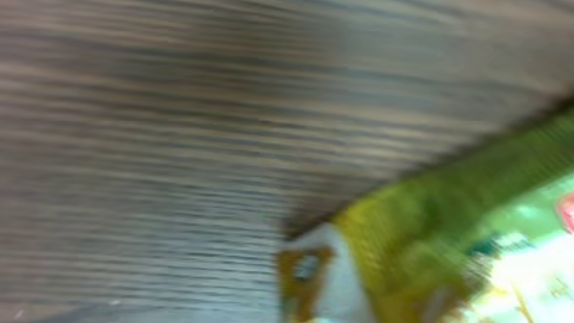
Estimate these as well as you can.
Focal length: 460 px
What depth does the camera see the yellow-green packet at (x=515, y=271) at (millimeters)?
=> It's about 117 mm away.
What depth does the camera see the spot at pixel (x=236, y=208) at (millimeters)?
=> It's about 159 mm away.
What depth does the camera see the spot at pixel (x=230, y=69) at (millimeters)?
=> It's about 149 mm away.
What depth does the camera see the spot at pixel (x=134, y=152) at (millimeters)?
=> It's about 155 mm away.
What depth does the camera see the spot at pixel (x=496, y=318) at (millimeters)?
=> It's about 118 mm away.
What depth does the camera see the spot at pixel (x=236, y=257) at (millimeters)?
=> It's about 163 mm away.
